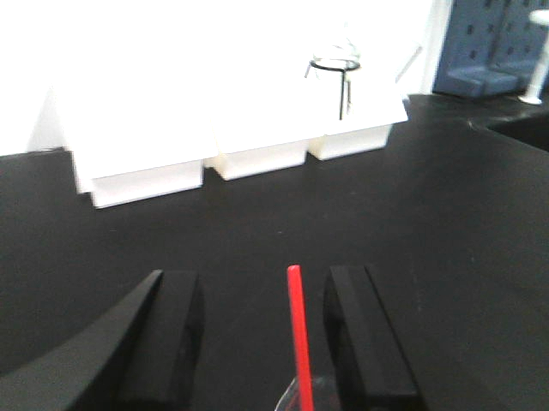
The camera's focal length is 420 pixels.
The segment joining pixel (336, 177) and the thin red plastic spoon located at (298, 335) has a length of 380 millimeters.
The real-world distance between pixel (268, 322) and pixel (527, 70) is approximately 1027 millimeters.
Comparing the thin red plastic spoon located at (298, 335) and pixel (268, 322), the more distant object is pixel (268, 322).
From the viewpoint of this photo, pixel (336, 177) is 593 millimeters away.
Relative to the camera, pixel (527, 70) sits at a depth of 1048 millimeters.
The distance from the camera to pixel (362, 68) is 705 millimeters.
